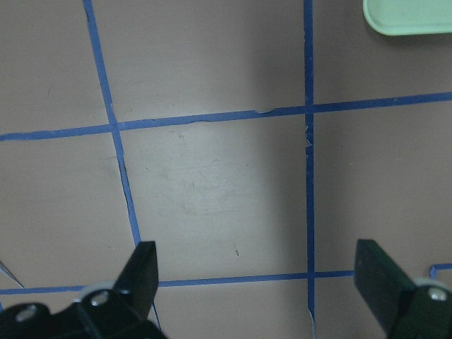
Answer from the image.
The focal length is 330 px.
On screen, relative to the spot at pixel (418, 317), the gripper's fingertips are higher.
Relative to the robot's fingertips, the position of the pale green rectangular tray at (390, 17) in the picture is higher.
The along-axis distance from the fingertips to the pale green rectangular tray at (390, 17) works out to 24 centimeters.
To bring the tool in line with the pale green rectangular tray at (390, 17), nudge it right.
